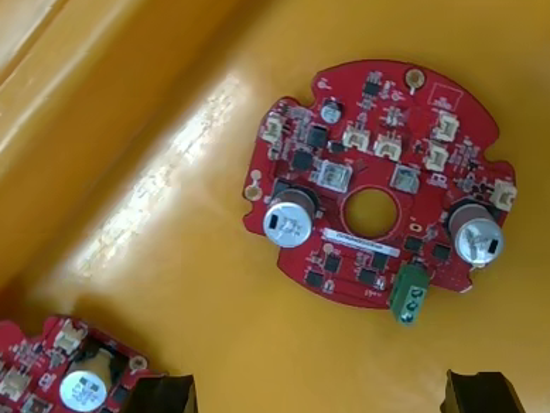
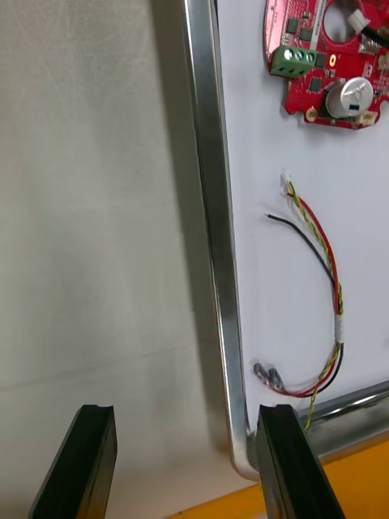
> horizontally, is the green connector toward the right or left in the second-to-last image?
right
